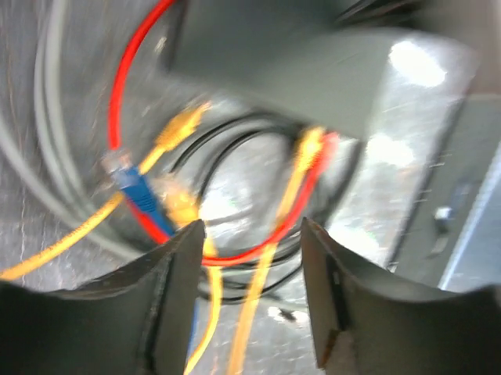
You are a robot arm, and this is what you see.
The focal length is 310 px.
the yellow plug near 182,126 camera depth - 20.1 centimeters
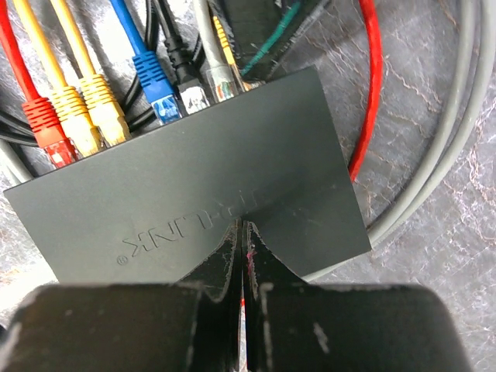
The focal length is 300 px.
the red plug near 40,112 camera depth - 14.1 centimeters
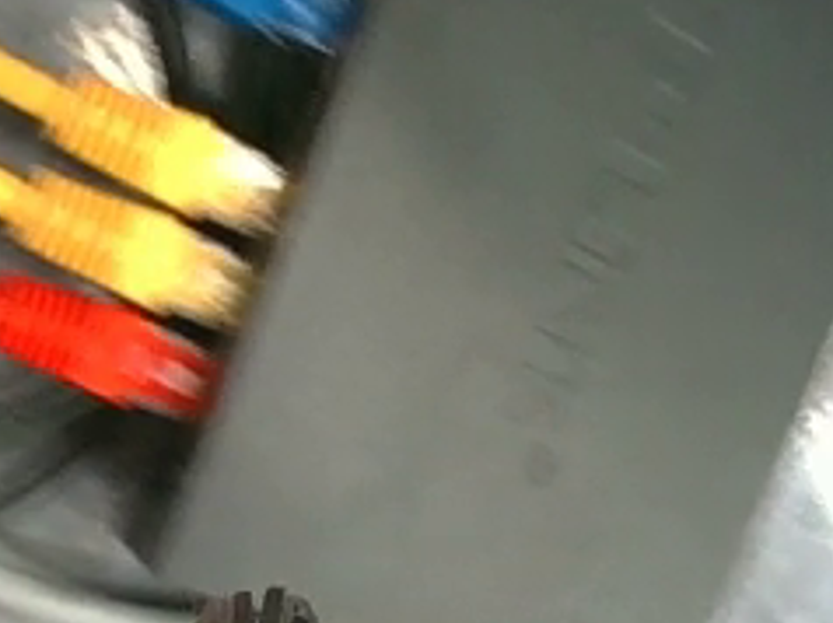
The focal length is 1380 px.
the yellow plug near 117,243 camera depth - 19.6 centimeters
